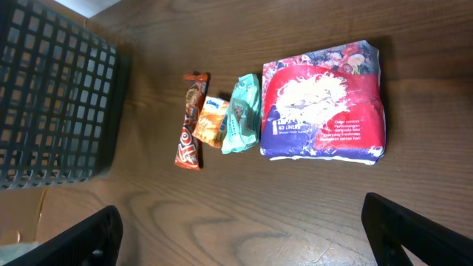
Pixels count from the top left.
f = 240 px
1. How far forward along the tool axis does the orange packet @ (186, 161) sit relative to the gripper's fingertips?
27.8 centimetres.
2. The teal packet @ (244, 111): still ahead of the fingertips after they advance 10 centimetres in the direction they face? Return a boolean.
True
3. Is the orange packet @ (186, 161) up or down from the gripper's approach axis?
Down.
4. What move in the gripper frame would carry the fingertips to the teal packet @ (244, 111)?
Right by 1.2 centimetres, then down by 4.3 centimetres, then forward by 24.9 centimetres.
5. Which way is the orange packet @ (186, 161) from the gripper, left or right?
Left.
